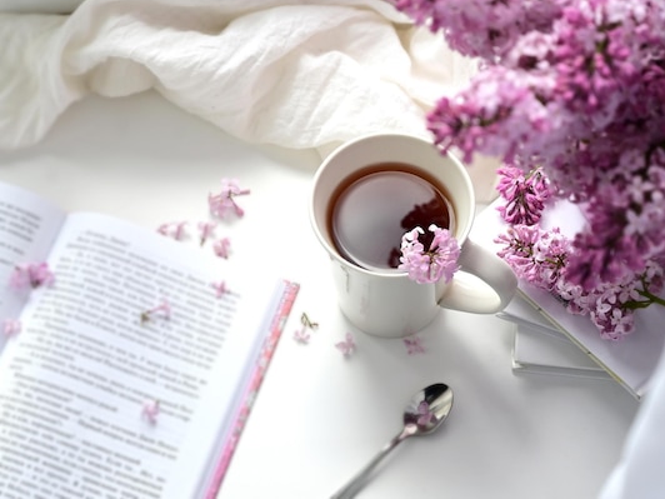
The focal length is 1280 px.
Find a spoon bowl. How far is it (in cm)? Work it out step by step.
Pixel: (429, 408)
Opposite edges: (406, 425), (449, 388)
Size in pixels = √((449 - 406)² + (425 - 388)²) = 57 px
Actual size ≈ 3.2 cm
Depth = focal length × actual size / size in pixels = 1280 × 3.2 / 57 = 71.9 cm
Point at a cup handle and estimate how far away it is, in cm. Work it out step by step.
Pixel: (484, 290)
Opposite edges: (458, 310), (500, 259)
Size in pixels = √((500 - 458)² + (310 - 259)²) = 66 px
Actual size ≈ 3.4 cm
Depth = focal length × actual size / size in pixels = 1280 × 3.4 / 66 = 65.9 cm
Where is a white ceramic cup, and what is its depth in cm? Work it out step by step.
Pixel: (393, 287)
Opposite edges: (350, 141), (443, 307)
Size in pixels = √((443 - 350)² + (307 - 141)²) = 190 px
Actual size ≈ 10.2 cm
Depth = focal length × actual size / size in pixels = 1280 × 10.2 / 190 = 68.7 cm
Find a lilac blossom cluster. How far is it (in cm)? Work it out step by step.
Pixel: (429, 255)
Opposite edges: (401, 249), (458, 260)
Size in pixels = √((458 - 401)² + (260 - 249)²) = 58 px
Actual size ≈ 2.8 cm
Depth = focal length × actual size / size in pixels = 1280 × 2.8 / 58 = 61.8 cm
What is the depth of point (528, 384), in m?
0.740
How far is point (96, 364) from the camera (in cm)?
73.0
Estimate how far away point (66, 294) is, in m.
0.740
